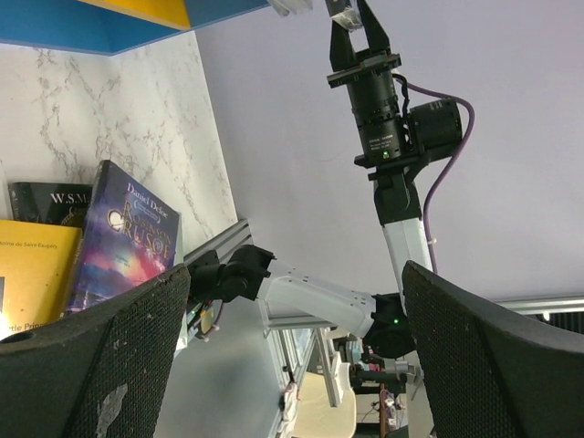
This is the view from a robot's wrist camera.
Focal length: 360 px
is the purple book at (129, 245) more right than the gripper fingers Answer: Nope
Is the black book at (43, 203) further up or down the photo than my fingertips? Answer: Up
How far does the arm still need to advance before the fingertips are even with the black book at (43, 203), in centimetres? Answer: 17.3
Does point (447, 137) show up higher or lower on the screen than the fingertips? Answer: Higher
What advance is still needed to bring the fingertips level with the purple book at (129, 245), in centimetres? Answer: 16.9
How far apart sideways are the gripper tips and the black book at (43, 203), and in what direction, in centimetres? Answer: left by 26.7
